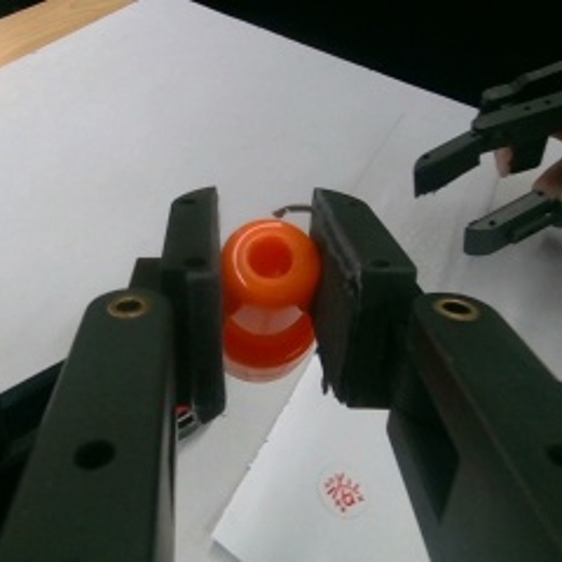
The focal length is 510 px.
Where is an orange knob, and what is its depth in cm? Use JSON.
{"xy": [268, 251], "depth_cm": 10.4}
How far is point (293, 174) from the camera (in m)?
0.37
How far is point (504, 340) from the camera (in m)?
0.07
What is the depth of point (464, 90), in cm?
58.1
